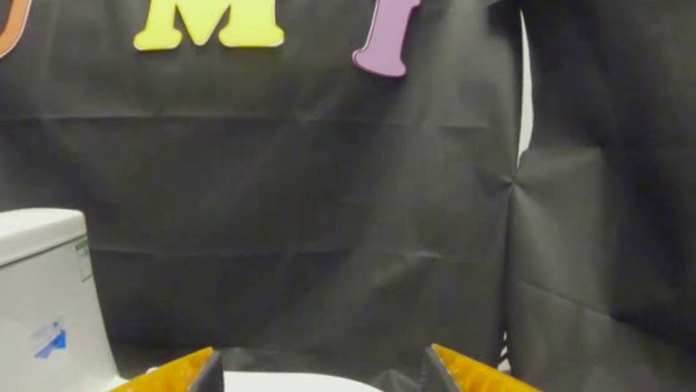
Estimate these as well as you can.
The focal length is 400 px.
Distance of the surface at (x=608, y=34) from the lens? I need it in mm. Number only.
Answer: 591
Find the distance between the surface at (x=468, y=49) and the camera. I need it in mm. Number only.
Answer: 966
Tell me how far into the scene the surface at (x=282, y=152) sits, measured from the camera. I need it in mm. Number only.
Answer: 1008
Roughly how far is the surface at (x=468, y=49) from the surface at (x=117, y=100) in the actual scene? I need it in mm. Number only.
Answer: 923
